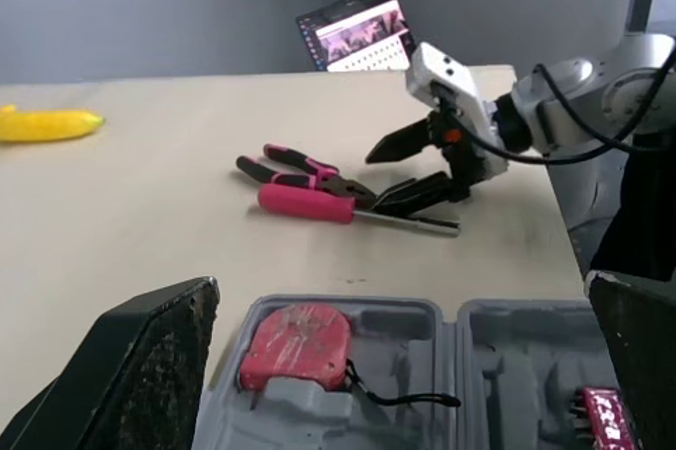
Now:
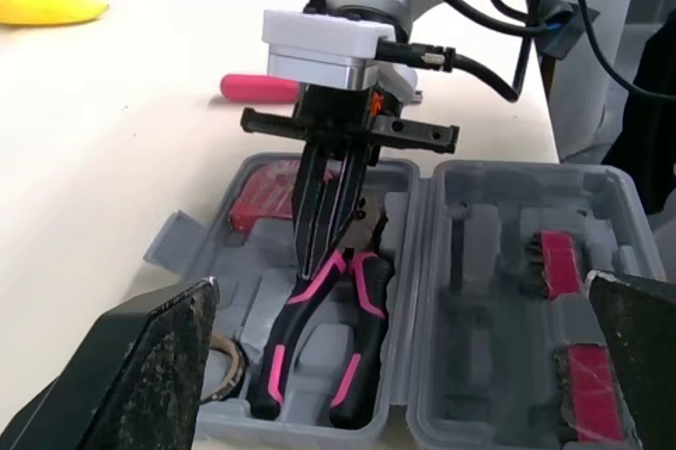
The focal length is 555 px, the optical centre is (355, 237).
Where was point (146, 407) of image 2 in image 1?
on the gripper
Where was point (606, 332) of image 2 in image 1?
on the gripper
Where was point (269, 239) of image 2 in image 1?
[284, 403]
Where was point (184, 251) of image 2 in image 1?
hidden
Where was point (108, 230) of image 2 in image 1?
hidden
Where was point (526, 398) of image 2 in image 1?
out of view
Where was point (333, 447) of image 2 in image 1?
out of view
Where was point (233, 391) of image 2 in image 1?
out of view
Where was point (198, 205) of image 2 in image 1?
hidden
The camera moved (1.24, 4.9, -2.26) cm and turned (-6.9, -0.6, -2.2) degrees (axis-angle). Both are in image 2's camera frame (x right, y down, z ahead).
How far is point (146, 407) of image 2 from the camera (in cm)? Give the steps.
Match in image 1: it moves with the camera, so can't triangulate
Depth ≈ 6.9 cm
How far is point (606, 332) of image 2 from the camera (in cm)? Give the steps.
Match in image 1: it moves with the camera, so can't triangulate
Depth ≈ 9.7 cm
